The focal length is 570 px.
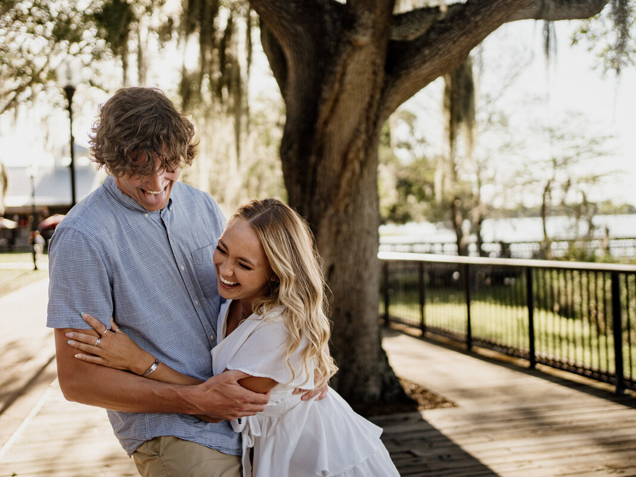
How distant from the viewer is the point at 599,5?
12.8ft

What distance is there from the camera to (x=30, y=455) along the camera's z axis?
3.70 meters

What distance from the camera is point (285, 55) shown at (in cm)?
463

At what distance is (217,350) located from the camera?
183 cm

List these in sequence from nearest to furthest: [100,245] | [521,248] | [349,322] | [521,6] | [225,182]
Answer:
[100,245] → [521,6] → [349,322] → [225,182] → [521,248]

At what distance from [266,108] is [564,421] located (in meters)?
17.0

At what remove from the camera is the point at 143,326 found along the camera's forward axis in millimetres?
1708

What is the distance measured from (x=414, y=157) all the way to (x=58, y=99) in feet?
44.6

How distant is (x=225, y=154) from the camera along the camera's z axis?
9.17m

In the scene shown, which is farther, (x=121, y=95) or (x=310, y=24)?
(x=310, y=24)

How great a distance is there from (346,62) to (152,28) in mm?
2884

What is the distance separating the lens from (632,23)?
3.74 metres

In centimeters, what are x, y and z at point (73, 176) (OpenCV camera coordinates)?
(-417, -106, 978)

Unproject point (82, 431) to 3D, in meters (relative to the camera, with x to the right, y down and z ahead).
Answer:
(-1.71, 1.41, 4.18)

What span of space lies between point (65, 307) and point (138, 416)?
0.40m

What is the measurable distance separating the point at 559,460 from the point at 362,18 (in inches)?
122

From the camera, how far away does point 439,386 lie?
5190 mm

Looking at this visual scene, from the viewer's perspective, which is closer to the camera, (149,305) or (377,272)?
(149,305)

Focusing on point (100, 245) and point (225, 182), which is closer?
point (100, 245)

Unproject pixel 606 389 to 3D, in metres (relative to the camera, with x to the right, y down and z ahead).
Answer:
(2.46, 1.29, 4.82)

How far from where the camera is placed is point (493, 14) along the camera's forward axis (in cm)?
380

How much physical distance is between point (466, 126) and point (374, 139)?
5.62 ft

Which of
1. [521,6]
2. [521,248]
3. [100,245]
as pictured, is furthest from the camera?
[521,248]
